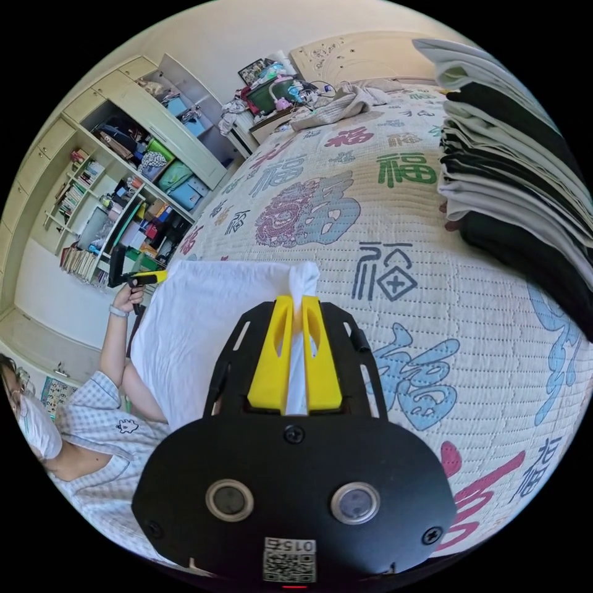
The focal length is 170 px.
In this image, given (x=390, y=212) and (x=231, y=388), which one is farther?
(x=390, y=212)

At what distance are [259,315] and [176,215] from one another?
6.156 ft

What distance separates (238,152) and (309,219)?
241.5 centimetres

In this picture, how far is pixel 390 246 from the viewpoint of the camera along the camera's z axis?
0.475 ft

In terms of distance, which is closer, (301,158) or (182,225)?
(301,158)

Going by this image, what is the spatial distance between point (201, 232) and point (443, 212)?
19.66 inches

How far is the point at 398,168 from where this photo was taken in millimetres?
170

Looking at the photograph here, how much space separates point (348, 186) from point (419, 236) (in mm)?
125

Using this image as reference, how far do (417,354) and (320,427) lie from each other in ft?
0.332

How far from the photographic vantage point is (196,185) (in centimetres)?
146.3

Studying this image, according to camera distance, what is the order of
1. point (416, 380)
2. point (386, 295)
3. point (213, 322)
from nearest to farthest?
point (416, 380)
point (386, 295)
point (213, 322)

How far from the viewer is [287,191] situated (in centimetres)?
26.5

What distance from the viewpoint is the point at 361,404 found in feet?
0.184

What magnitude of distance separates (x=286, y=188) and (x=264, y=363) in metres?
0.306

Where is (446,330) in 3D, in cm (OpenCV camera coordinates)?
(11.1, 2.2, 10.0)

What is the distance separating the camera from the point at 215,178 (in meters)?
1.532

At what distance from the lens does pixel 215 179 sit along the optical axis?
1534mm

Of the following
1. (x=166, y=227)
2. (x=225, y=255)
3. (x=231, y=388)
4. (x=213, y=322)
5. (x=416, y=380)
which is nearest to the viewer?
(x=231, y=388)

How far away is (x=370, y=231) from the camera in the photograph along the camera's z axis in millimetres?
161

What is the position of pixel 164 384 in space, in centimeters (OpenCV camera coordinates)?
(-23.4, 14.6, 23.1)

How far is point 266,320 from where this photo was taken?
9.4 centimetres

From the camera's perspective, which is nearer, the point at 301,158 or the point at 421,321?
the point at 421,321

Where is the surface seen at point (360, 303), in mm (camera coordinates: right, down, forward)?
(54, 2, 143)
